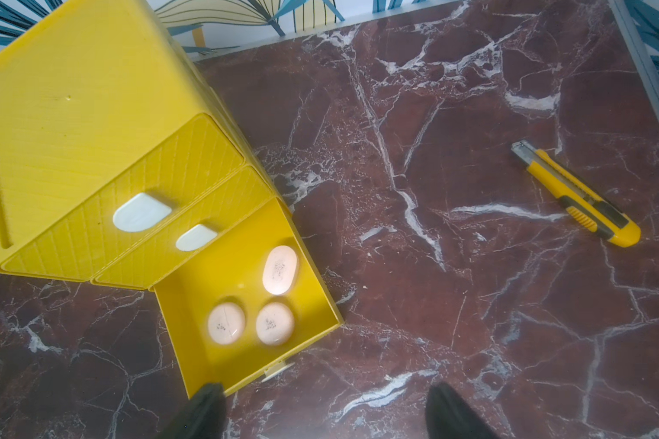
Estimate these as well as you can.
> What's the distance from my viewpoint to the drawer at pixel (184, 167), in centimetres? Digits only.
23.9
> longest dimension the drawer at pixel (184, 167)
(in centimetres) Digits only.
18.4
